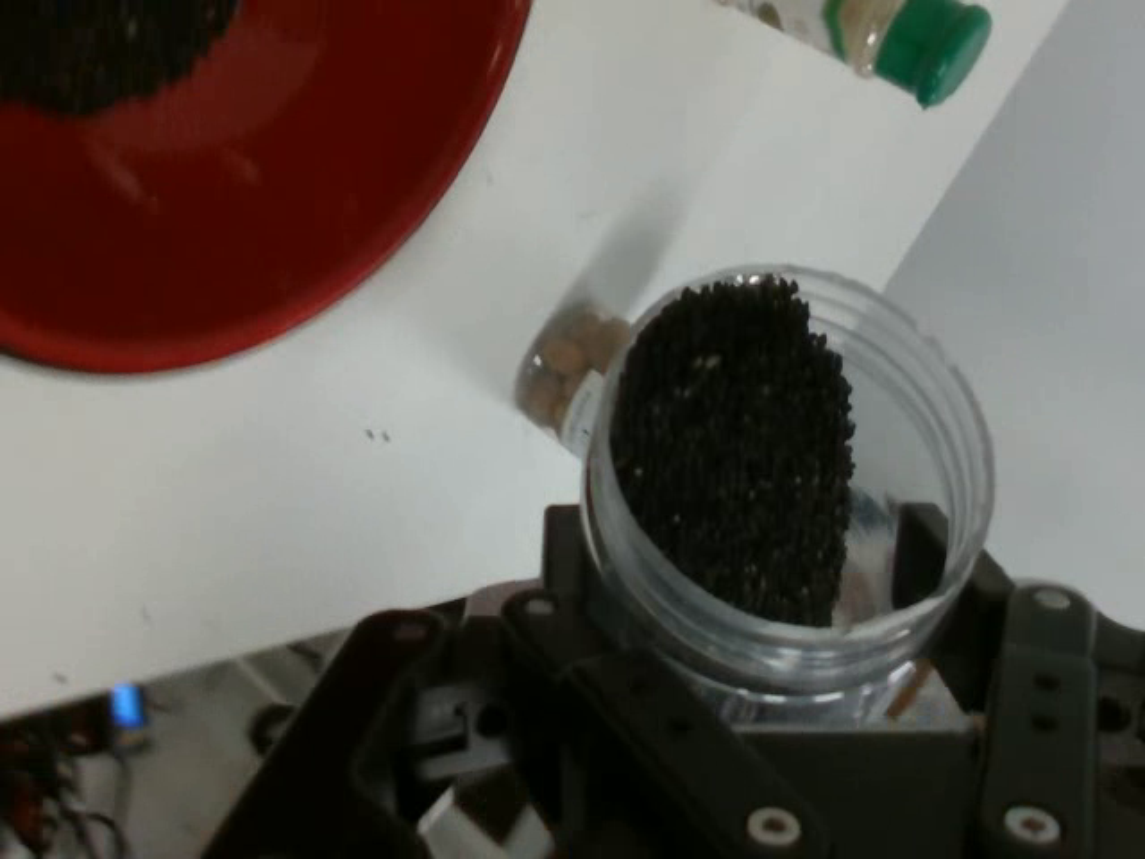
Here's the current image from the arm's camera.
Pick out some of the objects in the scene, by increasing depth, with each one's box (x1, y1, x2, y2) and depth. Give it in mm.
- red plate: [0, 0, 528, 372]; 252 mm
- small glass spice jar: [515, 301, 630, 458]; 461 mm

